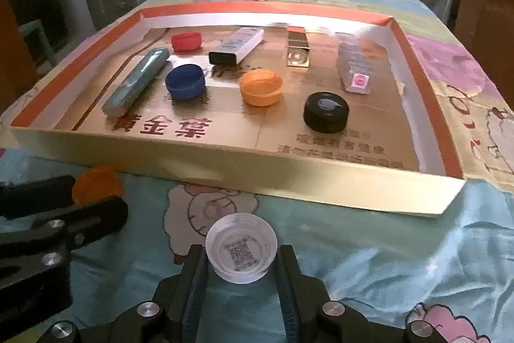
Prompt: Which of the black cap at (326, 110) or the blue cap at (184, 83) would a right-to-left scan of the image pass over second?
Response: the blue cap

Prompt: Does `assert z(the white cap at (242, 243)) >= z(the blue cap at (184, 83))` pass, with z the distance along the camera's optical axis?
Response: no

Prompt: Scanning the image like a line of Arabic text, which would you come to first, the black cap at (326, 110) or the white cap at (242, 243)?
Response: the black cap

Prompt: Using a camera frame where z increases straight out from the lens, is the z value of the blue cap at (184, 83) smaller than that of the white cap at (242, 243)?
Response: no

